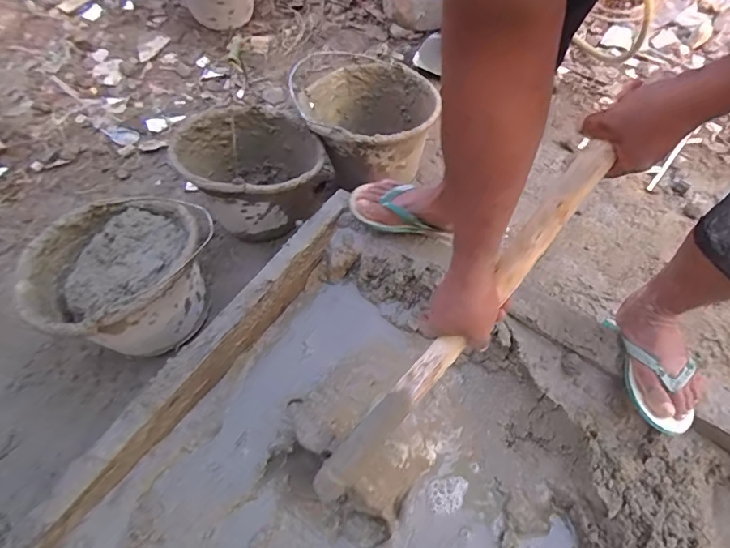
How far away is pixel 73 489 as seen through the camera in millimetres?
721

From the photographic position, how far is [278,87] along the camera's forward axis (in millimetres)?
1370

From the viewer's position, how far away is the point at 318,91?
1.063 m

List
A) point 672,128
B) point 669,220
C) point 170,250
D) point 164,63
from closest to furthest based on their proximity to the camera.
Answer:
point 672,128, point 170,250, point 669,220, point 164,63

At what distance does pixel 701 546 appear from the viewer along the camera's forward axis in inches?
24.95

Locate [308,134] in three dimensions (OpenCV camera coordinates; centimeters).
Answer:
(-12.1, -30.8, 102.0)

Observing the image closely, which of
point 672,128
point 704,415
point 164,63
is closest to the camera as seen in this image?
point 672,128

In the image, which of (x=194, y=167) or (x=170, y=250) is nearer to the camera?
(x=170, y=250)

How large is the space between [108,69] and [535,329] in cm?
144.8

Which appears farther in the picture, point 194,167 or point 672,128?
point 194,167

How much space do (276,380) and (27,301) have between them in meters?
0.431

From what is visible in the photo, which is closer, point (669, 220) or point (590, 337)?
point (590, 337)

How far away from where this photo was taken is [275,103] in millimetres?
1347

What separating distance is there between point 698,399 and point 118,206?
3.523 ft

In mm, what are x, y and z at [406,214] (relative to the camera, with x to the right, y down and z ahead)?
(82, -114, 870)

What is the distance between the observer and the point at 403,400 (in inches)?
25.77

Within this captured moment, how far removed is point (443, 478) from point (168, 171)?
1.010 meters

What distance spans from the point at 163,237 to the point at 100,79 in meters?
0.841

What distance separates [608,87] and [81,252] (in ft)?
4.541

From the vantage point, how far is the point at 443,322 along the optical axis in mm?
520

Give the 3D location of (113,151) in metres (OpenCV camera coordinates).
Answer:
(-0.658, -0.323, 1.278)

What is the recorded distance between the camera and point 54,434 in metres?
0.898

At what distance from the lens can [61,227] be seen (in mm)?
908
